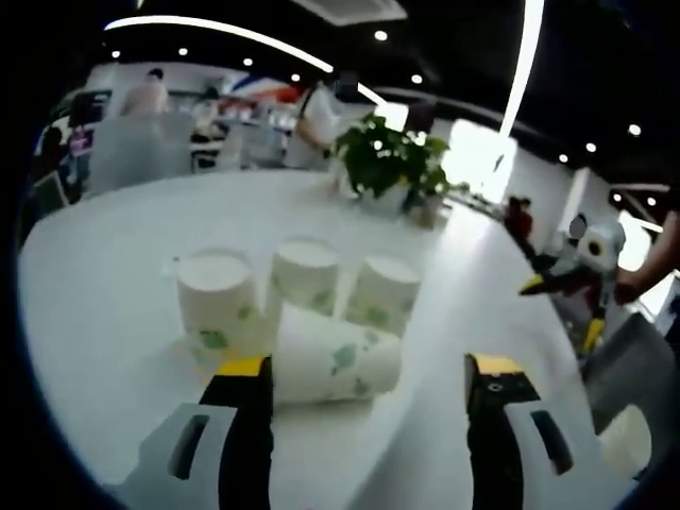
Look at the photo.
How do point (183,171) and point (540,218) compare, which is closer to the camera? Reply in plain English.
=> Point (183,171), by the look of it.
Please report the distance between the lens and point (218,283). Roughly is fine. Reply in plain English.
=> Maybe 112 millimeters.
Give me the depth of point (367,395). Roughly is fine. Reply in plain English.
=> I'd estimate 135 millimeters.
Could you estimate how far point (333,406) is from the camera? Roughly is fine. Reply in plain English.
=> The depth is 146 millimeters.
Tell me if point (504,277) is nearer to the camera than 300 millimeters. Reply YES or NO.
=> NO
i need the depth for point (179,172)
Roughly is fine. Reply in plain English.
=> It's 1680 millimeters away.
